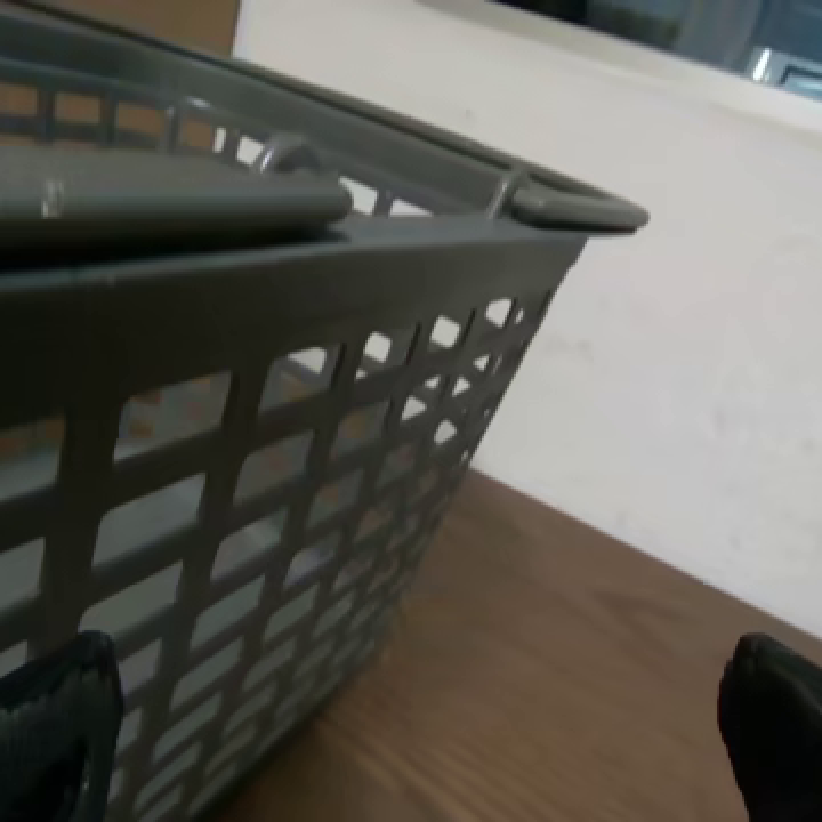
On which side, left or right, of the fingers is the grey basket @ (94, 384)?
Left.

Camera distance of the grey basket (millimeters)?
99 mm.

